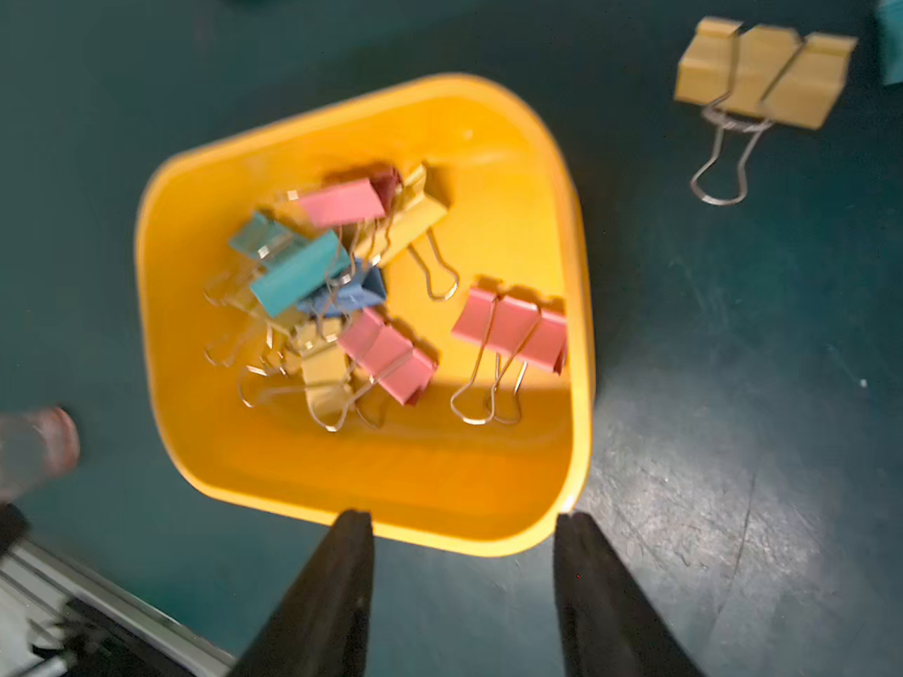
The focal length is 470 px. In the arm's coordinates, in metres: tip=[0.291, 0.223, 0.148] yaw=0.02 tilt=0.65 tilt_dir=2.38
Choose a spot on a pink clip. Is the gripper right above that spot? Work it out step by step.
Pink clip: at (544, 349)
Going straight down, the gripper lands at: (595, 387)
Error right in the image ~ -0.021 m
Error up in the image ~ 0.015 m
Image right, in the arm's axes = (cos(yaw), sin(yaw)) = (cos(0.02), sin(0.02)) = (1.000, 0.020)
Image up, in the arm's axes = (-sin(yaw), cos(yaw)) = (-0.020, 1.000)
Move = error right * image right + error up * image up = -0.021 * (1.000, 0.020) + 0.015 * (-0.020, 1.000) = (-0.021, 0.015) m
New position = tip + move = (0.291, 0.223) + (-0.021, 0.015) = (0.270, 0.238) m
Distance to move = sqrt((-0.021)**2 + 0.015**2) = 0.026 m
Lined up (within 0.02 m)? 0.026 >= 0.02, so no
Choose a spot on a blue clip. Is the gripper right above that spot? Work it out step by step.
Blue clip: at (361, 294)
Going straight down, the gripper lands at: (595, 387)
Error right in the image ~ -0.123 m
Error up in the image ~ 0.036 m
Image right, in the arm's axes = (cos(yaw), sin(yaw)) = (cos(0.02), sin(0.02)) = (1.000, 0.020)
Image up, in the arm's axes = (-sin(yaw), cos(yaw)) = (-0.020, 1.000)
Move = error right * image right + error up * image up = -0.123 * (1.000, 0.020) + 0.036 * (-0.020, 1.000) = (-0.124, 0.034) m
New position = tip + move = (0.291, 0.223) + (-0.124, 0.034) = (0.167, 0.257) m
Distance to move = sqrt((-0.124)**2 + 0.034**2) = 0.129 m
Lined up (within 0.02 m)? 0.129 >= 0.02, so no
